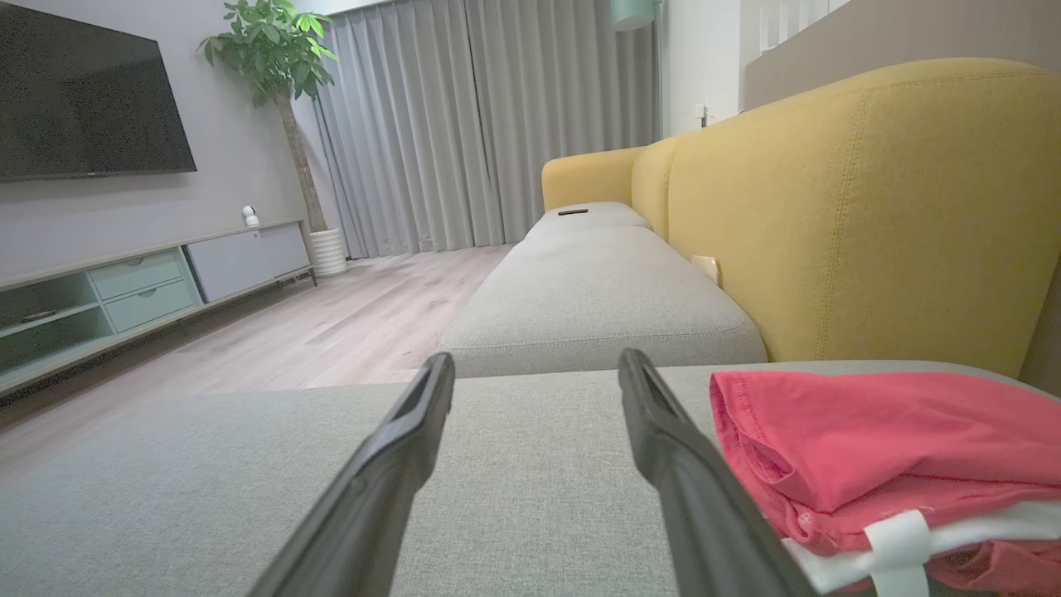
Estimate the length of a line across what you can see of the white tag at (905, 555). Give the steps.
True span ≈ 2.5 cm
Endpoints: (875, 560), (931, 551)
Span in pixels = √((931 - 875)² + (560 - 551)²) = 57 px
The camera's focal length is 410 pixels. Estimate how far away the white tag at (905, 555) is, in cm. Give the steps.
Distance from the camera = focal length × true span / span in pixels = 410 × 2.5 / 57 = 18.0 cm
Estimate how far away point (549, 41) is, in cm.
323.9
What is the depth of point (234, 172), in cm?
276.1
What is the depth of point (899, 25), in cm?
72.7
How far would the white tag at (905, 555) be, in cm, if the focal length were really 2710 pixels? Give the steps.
Distance from the camera = focal length × true span / span in pixels = 2710 × 2.5 / 57 = 118.9 cm
